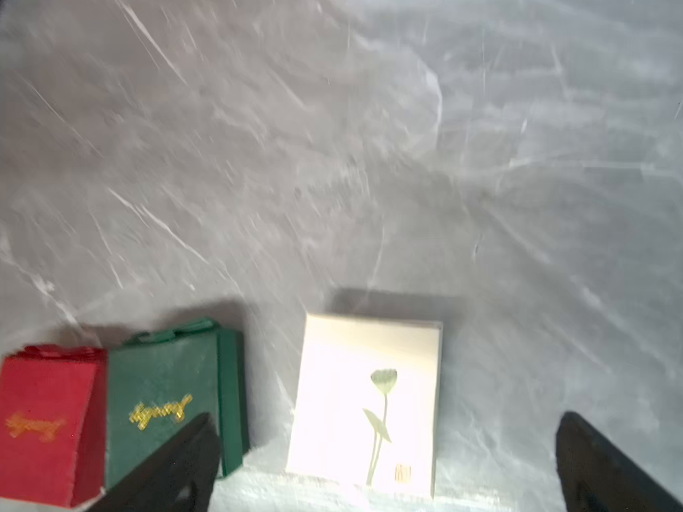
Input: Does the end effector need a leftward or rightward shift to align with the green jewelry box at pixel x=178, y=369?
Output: Left.
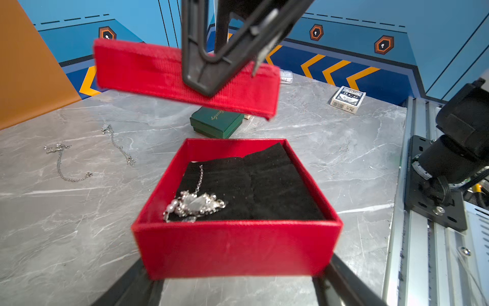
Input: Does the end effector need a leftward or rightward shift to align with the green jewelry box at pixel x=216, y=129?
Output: Left.
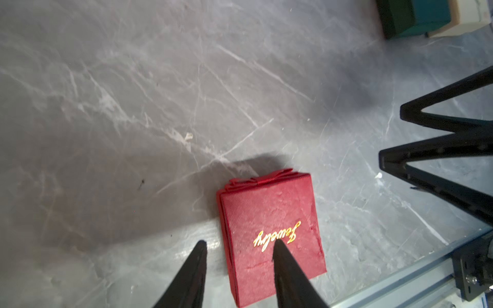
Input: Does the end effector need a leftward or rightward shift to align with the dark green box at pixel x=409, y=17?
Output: Right.
